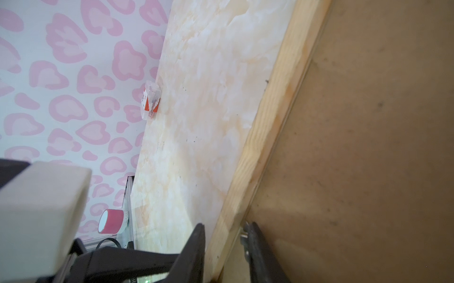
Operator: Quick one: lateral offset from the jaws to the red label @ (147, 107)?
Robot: left: 15.9 cm
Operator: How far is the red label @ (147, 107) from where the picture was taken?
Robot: 33.1 cm
